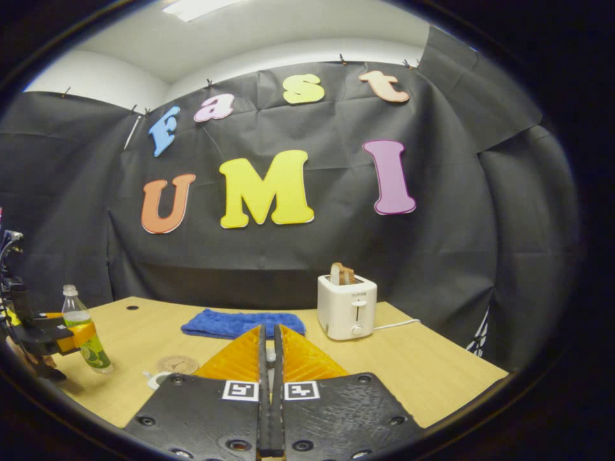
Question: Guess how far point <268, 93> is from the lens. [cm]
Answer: I'd say 87.4 centimetres.

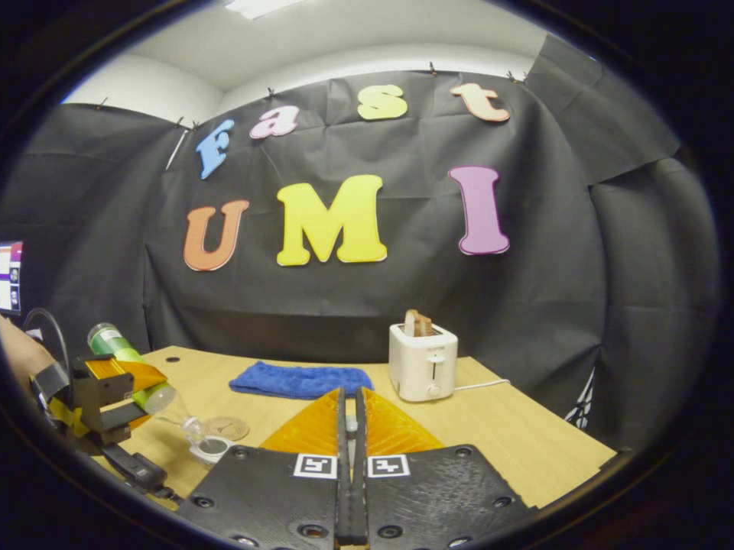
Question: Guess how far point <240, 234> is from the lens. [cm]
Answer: I'd say 82.9 centimetres.

